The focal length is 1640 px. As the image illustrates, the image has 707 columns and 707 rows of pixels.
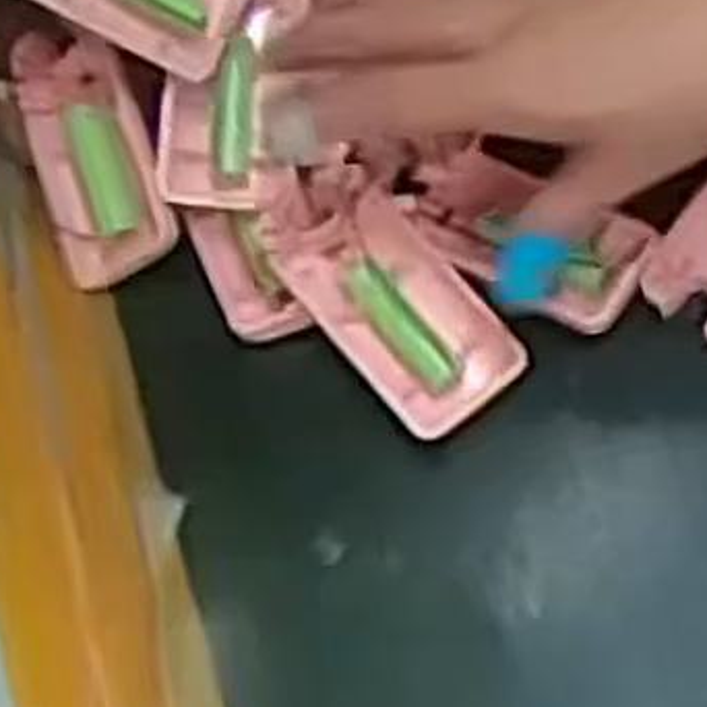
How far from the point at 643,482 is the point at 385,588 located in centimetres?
8.8

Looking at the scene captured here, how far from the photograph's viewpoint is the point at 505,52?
0.477m

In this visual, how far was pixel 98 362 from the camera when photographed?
0.552 meters

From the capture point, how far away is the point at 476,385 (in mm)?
523

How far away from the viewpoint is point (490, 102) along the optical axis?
18.97 inches

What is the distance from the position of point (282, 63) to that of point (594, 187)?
11.5 centimetres

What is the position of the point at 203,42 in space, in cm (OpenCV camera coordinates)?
(-4.9, -10.1, 54.0)

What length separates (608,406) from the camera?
1.720 feet

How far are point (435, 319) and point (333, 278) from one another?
3.6 cm

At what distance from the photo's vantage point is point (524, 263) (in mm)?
502

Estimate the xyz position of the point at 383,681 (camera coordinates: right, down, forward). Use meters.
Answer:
(0.009, 0.100, 0.499)

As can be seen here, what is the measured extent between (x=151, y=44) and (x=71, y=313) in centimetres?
9.4

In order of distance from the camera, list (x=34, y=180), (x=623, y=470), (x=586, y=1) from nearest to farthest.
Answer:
1. (x=586, y=1)
2. (x=623, y=470)
3. (x=34, y=180)

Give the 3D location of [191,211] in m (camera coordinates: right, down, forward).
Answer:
(-0.054, -0.047, 0.553)

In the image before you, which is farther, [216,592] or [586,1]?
[216,592]

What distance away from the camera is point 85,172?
1.884 feet

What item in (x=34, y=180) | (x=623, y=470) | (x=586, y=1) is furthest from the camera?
(x=34, y=180)

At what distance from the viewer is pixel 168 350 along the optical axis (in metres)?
0.557

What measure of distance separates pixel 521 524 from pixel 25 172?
21.6 centimetres

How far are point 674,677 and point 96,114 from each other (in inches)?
10.67

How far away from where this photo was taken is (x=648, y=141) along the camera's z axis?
18.35 inches

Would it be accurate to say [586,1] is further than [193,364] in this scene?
No

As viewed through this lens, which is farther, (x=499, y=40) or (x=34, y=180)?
(x=34, y=180)
